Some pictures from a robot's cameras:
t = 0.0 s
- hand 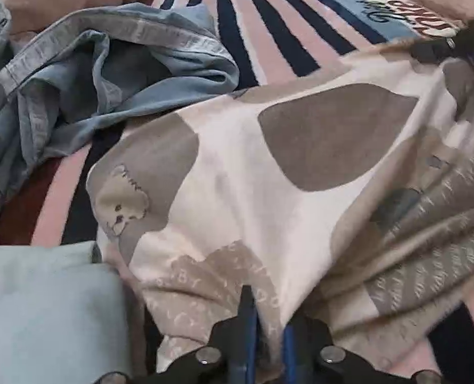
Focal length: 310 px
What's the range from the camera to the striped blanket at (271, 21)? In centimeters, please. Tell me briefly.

Its depth is about 45.4 centimetres.

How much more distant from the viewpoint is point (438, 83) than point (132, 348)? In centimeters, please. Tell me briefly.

The gap is 4.6 centimetres.

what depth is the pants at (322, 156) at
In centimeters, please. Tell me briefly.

Around 15.1 centimetres.

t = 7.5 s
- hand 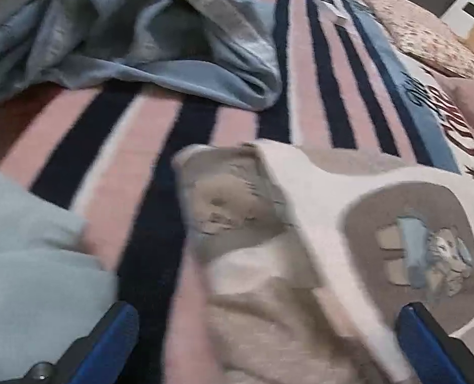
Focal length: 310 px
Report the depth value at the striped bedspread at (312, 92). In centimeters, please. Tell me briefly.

Somewhere near 34.5 centimetres.

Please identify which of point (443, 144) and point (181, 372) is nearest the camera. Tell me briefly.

Point (181, 372) is the nearer one.

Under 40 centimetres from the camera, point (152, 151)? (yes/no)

Yes.

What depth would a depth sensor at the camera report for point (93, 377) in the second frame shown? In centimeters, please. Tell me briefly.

Looks like 7.1 centimetres.

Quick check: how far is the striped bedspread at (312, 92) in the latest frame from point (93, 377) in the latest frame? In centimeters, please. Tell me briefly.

Straight line: 34.8 centimetres.

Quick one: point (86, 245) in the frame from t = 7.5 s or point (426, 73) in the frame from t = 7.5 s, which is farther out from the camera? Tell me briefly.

Point (426, 73) in the frame from t = 7.5 s is further away.

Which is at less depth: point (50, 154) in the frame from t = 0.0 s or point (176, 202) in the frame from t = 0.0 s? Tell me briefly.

That's point (176, 202) in the frame from t = 0.0 s.

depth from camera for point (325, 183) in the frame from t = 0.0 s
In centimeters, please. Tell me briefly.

14.0 centimetres.

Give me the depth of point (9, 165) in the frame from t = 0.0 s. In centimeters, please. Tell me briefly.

It's about 23.5 centimetres away.

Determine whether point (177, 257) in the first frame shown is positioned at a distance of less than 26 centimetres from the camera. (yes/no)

Yes.

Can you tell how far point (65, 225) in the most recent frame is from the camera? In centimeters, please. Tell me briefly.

About 13.7 centimetres from the camera.

